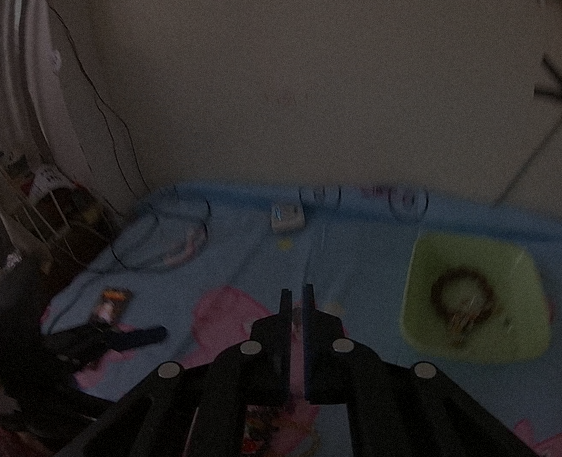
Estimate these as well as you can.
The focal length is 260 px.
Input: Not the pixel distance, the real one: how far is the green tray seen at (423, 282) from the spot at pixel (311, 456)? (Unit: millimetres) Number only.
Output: 240
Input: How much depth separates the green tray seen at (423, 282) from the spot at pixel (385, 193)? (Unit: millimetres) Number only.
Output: 119
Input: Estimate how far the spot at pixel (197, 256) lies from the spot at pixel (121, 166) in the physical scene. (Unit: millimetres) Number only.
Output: 472
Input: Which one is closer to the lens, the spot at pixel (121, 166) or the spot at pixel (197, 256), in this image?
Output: spot at pixel (197, 256)
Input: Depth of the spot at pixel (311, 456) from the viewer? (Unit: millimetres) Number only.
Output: 174
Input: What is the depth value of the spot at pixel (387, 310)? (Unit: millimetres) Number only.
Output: 288
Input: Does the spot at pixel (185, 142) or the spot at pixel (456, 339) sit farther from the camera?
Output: spot at pixel (185, 142)
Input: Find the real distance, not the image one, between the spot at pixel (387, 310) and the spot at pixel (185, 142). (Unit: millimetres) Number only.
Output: 555
